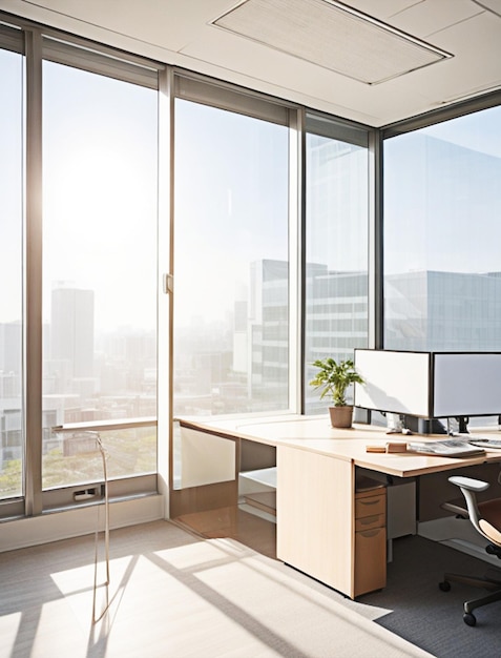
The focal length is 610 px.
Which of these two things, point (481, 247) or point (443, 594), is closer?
point (443, 594)

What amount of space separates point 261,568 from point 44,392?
151cm

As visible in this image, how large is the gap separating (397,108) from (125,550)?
3.37 m

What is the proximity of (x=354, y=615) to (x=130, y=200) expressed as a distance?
102 inches

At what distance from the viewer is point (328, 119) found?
176 inches

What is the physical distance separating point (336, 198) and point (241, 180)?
0.81m

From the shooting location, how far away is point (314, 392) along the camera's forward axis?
14.1 feet

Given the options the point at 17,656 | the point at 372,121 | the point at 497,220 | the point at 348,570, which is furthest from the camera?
the point at 372,121

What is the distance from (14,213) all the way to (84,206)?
1.36 ft

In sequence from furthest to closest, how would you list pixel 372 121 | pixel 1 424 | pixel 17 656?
pixel 372 121
pixel 1 424
pixel 17 656

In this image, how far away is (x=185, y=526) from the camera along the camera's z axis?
11.9 feet

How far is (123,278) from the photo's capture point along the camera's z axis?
12.1ft

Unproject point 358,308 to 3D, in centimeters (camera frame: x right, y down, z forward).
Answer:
(82, -15, 459)

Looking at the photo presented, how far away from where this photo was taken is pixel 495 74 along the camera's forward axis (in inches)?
143

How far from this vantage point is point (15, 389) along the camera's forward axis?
10.8 feet

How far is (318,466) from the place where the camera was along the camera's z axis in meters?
2.86

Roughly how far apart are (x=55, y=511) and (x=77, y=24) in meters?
2.62

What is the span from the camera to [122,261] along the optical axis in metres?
3.70

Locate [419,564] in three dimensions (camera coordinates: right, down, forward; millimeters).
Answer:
(881, 1228, 3164)

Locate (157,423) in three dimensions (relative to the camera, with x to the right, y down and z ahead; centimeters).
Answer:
(-59, 59, 382)

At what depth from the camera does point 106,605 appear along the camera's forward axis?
261 centimetres

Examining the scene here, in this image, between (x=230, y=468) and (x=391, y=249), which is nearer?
(x=230, y=468)

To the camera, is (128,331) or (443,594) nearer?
(443,594)
